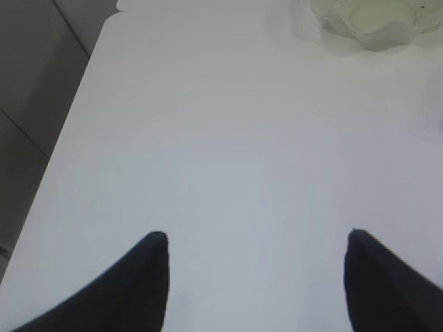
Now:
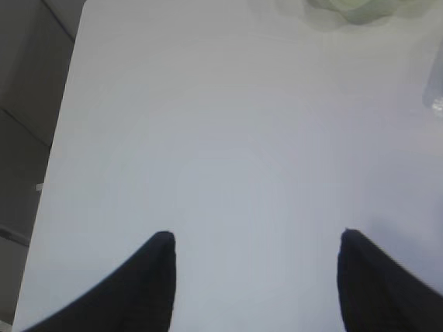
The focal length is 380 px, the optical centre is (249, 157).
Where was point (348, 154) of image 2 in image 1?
[359, 175]
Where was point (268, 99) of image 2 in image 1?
[278, 116]
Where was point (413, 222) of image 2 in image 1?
[427, 250]
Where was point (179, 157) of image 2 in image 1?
[181, 168]
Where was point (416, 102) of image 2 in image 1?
[432, 127]
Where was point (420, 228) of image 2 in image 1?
[434, 257]
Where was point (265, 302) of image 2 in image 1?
[259, 327]
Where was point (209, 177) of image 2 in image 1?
[211, 189]
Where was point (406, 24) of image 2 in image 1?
[423, 53]
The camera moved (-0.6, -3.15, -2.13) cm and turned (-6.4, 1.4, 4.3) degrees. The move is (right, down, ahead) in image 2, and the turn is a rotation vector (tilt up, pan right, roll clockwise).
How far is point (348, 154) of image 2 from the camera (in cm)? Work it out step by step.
In image 1: (359, 175)
Lens distortion: small
With the camera's turn undone = (359, 175) rotated by (6.4, -1.4, -4.3) degrees = (349, 125)
Shift in y = 125 - 154 = -29 px
Pixels from centre = 125 - 157 = -32 px
Depth = (focal length × move down - pixels from centre × move ahead) / shift = (380 × (-3.15) - (-32) × (-2.13)) / (-29) = (-1197 - 68.16) / (-29) = -1265.16 / (-29) = 43.6 cm
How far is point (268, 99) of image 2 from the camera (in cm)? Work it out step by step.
In image 1: (278, 116)
Lens distortion: small
With the camera's turn undone = (278, 116) rotated by (6.4, -1.4, -4.3) degrees = (264, 71)
Shift in y = 71 - 99 = -28 px
Pixels from centre = 71 - 157 = -86 px
Depth = (focal length × move down - pixels from centre × move ahead) / shift = (380 × (-3.15) - (-86) × (-2.13)) / (-28) = (-1197 - 183.18) / (-28) = -1380.18 / (-28) = 49.3 cm
